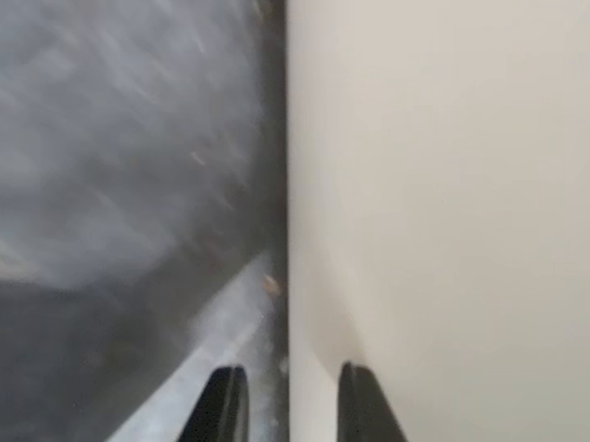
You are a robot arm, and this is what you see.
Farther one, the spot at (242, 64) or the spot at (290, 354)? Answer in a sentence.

Looking at the spot at (242, 64) and the spot at (290, 354), the one further back is the spot at (290, 354).

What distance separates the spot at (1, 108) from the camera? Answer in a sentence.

From the viewpoint of this photo, the spot at (1, 108) is 6.0 centimetres away.

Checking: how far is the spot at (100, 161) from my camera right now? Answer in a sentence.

Measured from the camera, the spot at (100, 161) is 7.2 centimetres away.

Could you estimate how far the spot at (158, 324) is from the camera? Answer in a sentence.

The camera sees the spot at (158, 324) at a depth of 9.0 centimetres.

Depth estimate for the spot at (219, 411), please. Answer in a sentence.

The distance between the lens and the spot at (219, 411) is 8.9 centimetres.

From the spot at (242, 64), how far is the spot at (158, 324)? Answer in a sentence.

The segment joining the spot at (242, 64) and the spot at (158, 324) has a length of 4.2 centimetres.

